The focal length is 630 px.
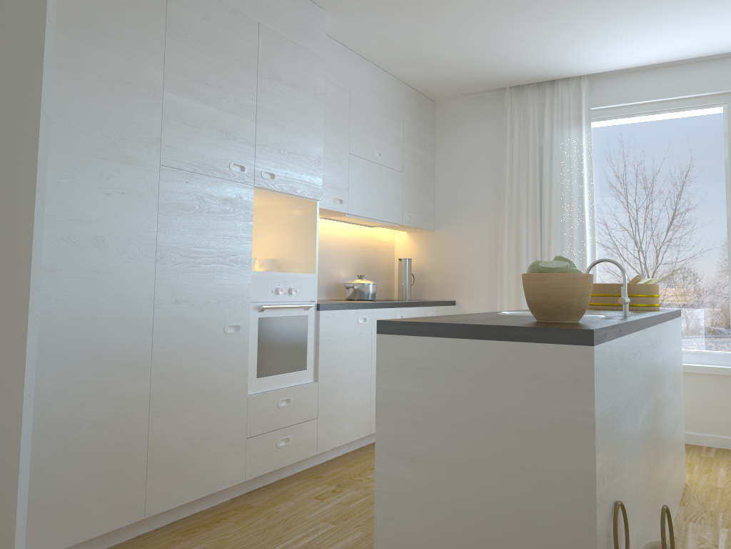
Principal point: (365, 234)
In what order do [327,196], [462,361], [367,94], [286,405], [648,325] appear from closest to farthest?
[462,361]
[648,325]
[286,405]
[327,196]
[367,94]

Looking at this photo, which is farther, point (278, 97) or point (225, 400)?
point (278, 97)

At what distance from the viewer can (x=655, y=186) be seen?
4717 mm

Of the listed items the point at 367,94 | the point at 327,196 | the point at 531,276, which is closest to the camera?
the point at 531,276

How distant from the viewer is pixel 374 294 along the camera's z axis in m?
4.80

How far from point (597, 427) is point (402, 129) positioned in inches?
149

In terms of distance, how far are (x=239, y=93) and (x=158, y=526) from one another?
2014 mm

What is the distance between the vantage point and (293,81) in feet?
11.5

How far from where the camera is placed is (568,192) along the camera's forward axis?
4873 millimetres

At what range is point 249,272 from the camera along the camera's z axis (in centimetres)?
314

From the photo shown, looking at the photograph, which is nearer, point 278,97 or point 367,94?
point 278,97

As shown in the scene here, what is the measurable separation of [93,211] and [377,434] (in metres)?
1.39

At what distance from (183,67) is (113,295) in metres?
1.05

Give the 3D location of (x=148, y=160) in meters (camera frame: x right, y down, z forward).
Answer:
(-0.90, -0.31, 2.63)

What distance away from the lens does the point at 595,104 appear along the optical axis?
4.90 meters

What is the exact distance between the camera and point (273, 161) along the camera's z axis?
333 cm

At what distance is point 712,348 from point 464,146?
2440mm

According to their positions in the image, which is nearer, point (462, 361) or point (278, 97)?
point (462, 361)

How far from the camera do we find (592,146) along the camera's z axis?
497cm

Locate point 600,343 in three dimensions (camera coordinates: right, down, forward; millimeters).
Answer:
(584, 271, 1572)

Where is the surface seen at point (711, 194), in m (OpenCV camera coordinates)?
(2.48, -0.28, 4.52)

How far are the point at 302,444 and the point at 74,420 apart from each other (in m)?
1.45

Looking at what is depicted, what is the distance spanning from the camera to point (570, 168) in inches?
192
